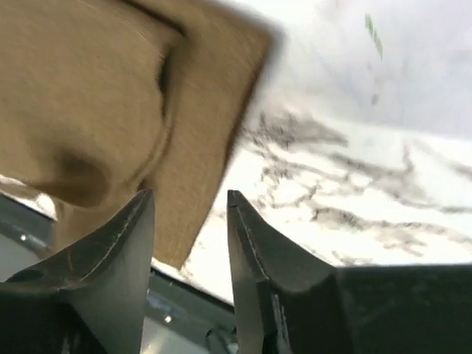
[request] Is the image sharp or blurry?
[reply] The image is fairly blurry.
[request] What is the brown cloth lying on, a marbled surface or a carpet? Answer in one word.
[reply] Marbled
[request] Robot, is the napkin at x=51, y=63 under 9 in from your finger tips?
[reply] Yes.
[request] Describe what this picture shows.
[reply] A folded brown cloth lies on a white and dark marbled surface, with two black gripper fingers in the foreground.
